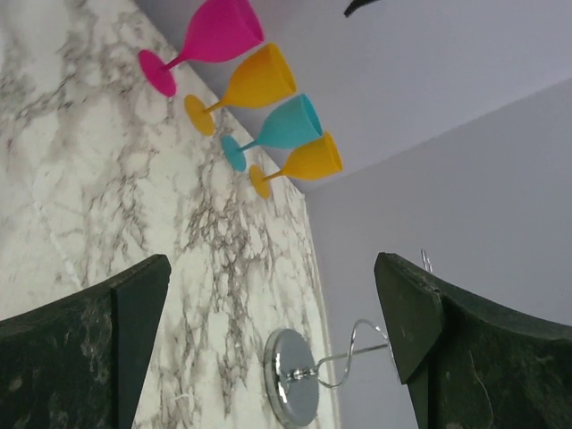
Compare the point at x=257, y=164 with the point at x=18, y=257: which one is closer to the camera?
The point at x=18, y=257.

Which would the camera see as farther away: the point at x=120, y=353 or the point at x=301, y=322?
The point at x=301, y=322.

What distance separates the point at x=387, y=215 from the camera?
~852 millimeters.

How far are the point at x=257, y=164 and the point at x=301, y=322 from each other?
~335 millimeters.

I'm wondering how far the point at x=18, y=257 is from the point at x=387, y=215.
~737 millimeters.

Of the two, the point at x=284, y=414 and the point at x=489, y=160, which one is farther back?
The point at x=489, y=160.

